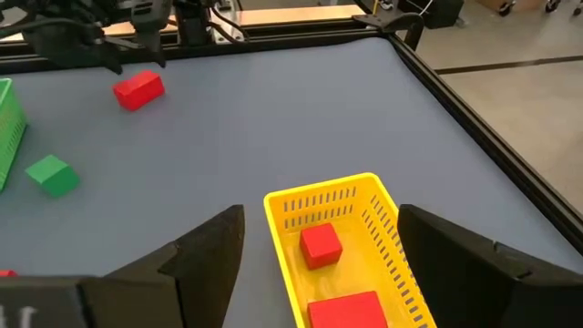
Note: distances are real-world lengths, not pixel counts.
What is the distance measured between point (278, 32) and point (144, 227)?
1.431ft

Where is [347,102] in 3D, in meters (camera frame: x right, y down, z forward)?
(0.083, -0.094, 0.438)

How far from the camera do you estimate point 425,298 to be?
0.291 feet

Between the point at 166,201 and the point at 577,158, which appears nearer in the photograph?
the point at 166,201

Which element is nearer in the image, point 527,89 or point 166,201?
point 166,201

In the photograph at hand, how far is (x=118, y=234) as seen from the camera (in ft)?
0.943

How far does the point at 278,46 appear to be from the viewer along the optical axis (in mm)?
527

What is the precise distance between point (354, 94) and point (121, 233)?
35.8 centimetres

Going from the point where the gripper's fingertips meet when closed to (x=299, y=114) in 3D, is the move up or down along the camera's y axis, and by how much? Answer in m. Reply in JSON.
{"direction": "up", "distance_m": 0.091}

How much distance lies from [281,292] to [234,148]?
0.183 m

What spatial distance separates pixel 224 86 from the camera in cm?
45.4

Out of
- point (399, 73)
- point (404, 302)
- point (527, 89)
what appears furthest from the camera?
point (527, 89)

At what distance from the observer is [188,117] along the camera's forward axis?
0.404 meters

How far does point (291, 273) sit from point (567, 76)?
9.307ft

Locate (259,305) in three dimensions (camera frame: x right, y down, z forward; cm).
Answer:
(-2.8, 12.0, 25.0)

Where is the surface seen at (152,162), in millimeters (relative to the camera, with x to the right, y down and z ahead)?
(-166, -4, 348)

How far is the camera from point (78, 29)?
300mm

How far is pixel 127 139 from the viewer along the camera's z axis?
0.371m

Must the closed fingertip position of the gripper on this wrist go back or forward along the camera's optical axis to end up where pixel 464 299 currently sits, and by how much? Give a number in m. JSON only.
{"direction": "back", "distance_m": 0.038}

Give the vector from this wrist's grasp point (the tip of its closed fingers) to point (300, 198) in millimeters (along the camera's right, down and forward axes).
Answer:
(-3, 11, 159)

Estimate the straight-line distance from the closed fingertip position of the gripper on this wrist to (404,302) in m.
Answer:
0.193

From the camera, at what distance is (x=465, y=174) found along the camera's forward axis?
1.171ft

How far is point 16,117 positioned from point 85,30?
15.2cm

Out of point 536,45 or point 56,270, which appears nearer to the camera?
point 56,270

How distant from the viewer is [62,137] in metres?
0.370

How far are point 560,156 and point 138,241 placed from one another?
209.2cm

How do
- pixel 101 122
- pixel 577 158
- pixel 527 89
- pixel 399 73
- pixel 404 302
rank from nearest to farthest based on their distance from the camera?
pixel 404 302, pixel 101 122, pixel 399 73, pixel 577 158, pixel 527 89
